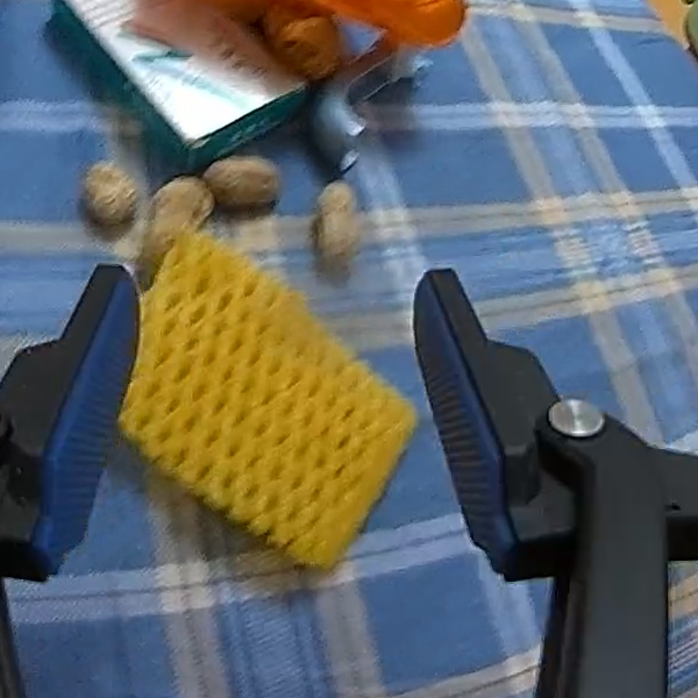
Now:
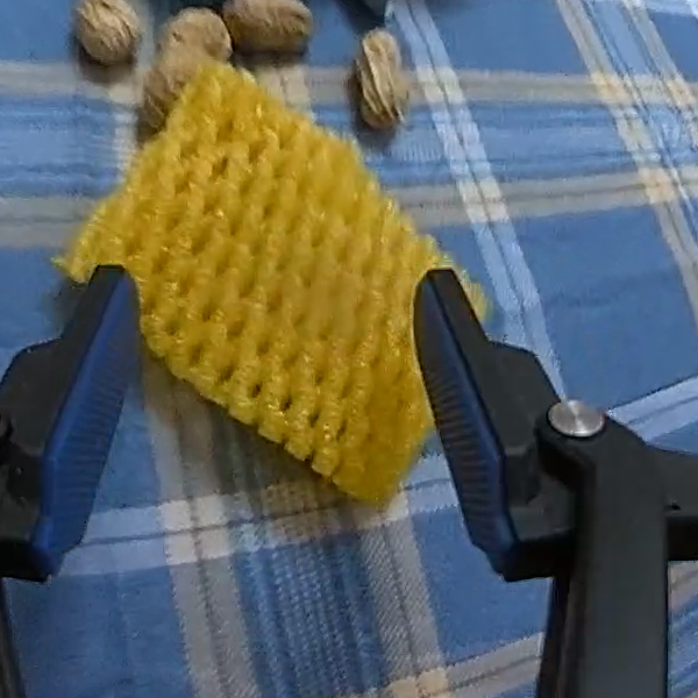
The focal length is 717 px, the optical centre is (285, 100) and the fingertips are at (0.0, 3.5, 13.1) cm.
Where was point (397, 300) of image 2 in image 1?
[337, 413]
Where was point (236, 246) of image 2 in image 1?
[211, 374]
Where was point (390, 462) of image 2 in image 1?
[335, 537]
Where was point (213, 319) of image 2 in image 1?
[194, 430]
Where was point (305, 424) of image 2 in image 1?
[264, 508]
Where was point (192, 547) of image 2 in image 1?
[181, 599]
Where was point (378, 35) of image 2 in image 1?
[335, 189]
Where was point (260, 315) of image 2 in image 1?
[229, 427]
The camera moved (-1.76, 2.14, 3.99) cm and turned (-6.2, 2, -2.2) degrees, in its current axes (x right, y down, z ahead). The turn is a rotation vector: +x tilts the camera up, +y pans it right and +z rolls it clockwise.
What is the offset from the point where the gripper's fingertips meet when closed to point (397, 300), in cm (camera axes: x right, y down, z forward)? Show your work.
Match in image 1: (337, 413)
Lens distortion: large, but it has little effect on this depth
With the camera's turn undone = (337, 413) rotated by (6.2, -2, 2.2) degrees = (300, 325)
Parallax in x = 300 − 397 = -97 px
Pixels from centre = 300 − 285 = 15 px
Depth = (focal length × move right − pixels from centre × move ahead) ÷ parallax = (717 × (-1.76) − 15 × 3.99) ÷ (-97) = (-1261.92 − 59.85) ÷ (-97) = -1321.77 ÷ (-97) = 13.6 cm
Right of the camera = (x − centre x) × depth ÷ focal length = (397 − 285) × 13.6 ÷ 717 = 2.1 cm
Down from the camera = (y − centre y) × depth ÷ focal length = (300 − 100) × 13.6 ÷ 717 = 3.8 cm
From the fingertips = (right, down, depth) − fingertips = (2.1, 3.8, 13.6) − (0.0, 3.5, 13.1) = (2.1, 0.3, 0.5) cm
Between the fingers? maybe
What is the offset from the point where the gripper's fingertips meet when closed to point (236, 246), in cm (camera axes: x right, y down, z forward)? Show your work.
Match in image 1: (211, 374)
Lens distortion: too large to triangulate
Depth by eye ≈ 13.5 cm
Right of the camera = (x − centre x) × depth ÷ focal length = (236 − 285) × 13.5 ÷ 717 = -0.9 cm
Down from the camera = (y − centre y) × depth ÷ focal length = (246 − 100) × 13.5 ÷ 717 = 2.7 cm
From the fingertips = (right, down, depth) − fingertips = (-0.9, 2.7, 13.5) − (0.0, 3.5, 13.1) = (-0.9, -0.8, 0.4) cm
Between the fingers? maybe
